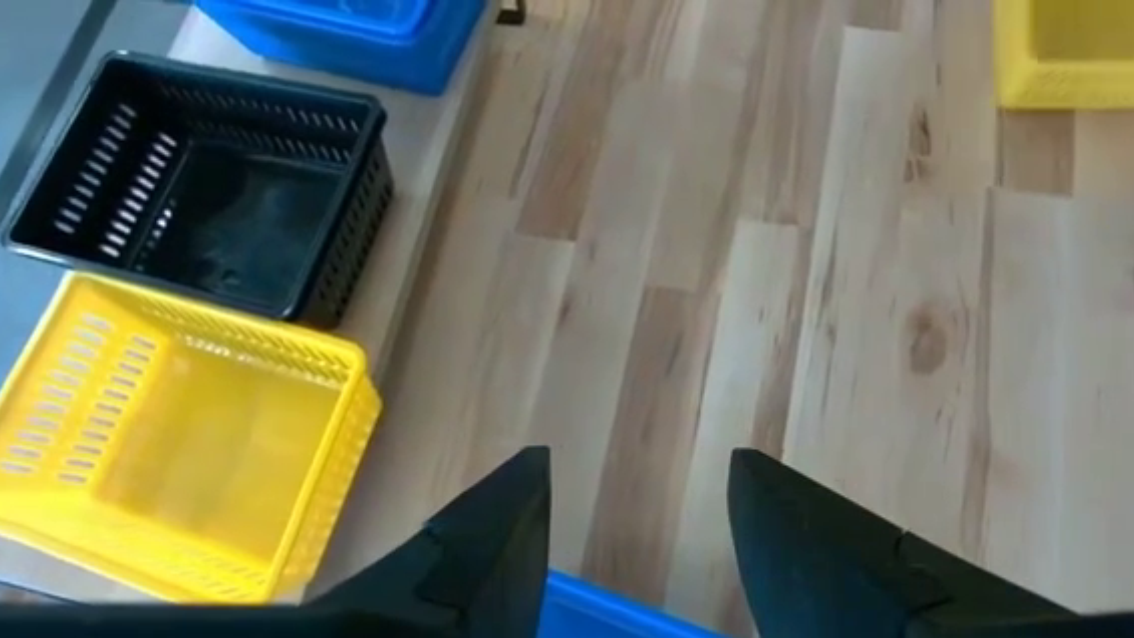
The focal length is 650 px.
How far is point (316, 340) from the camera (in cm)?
27.8
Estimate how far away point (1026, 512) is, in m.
0.317
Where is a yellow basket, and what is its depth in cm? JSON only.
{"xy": [161, 458], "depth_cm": 36.4}
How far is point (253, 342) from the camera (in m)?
0.315
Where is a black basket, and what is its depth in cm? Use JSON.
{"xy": [211, 197], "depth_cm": 36.8}
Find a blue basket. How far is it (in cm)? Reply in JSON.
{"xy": [376, 41], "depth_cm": 32.6}
